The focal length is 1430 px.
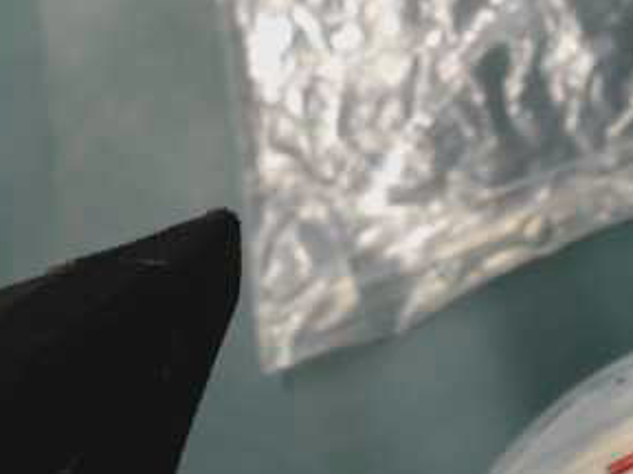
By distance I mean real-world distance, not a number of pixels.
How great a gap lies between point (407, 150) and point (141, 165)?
0.106m

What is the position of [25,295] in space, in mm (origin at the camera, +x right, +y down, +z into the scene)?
(-25, 5, 126)

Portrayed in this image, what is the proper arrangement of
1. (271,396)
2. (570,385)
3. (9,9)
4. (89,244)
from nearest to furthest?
1. (570,385)
2. (271,396)
3. (89,244)
4. (9,9)

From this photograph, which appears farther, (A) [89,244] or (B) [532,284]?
(A) [89,244]

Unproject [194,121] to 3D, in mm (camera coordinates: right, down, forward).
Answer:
(-43, -41, 506)

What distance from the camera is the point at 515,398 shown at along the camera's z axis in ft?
1.323

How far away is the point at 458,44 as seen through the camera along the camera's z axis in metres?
0.460

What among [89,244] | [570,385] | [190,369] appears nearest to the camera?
[190,369]

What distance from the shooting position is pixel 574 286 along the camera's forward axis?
0.410m

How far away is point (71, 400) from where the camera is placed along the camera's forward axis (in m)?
0.118

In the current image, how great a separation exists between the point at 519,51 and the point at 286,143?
8.4cm

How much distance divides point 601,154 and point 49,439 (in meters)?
0.326

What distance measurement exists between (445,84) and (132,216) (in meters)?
0.121

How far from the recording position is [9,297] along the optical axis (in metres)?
0.125

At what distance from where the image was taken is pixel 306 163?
470 mm

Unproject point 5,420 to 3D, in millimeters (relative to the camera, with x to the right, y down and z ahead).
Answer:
(-23, 13, 107)

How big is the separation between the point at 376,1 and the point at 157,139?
93 millimetres

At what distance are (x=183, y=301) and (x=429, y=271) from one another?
0.967 feet

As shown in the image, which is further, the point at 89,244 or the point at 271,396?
the point at 89,244

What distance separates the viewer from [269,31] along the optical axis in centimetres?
50.4

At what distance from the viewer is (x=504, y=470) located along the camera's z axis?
384 millimetres

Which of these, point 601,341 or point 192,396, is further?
point 601,341

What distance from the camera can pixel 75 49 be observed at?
0.552 meters
